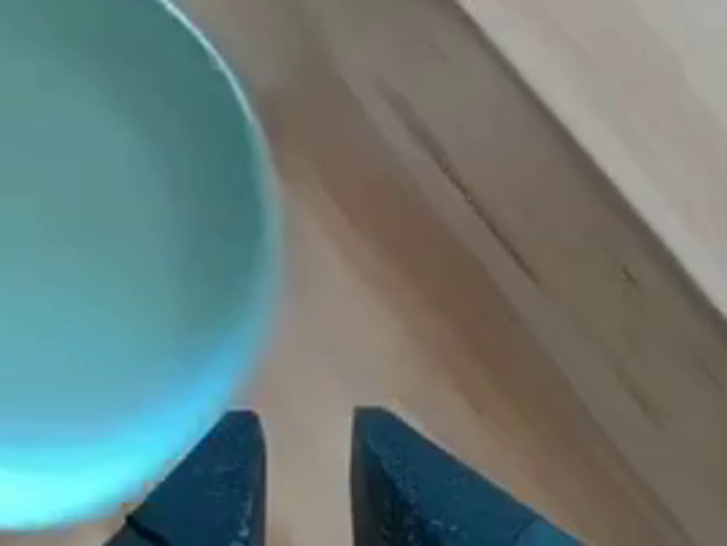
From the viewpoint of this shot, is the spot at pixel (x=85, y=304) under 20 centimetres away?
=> no
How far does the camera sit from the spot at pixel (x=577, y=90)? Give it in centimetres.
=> Depth: 26.4 centimetres.
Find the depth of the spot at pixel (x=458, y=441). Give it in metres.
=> It's about 0.314 metres away.
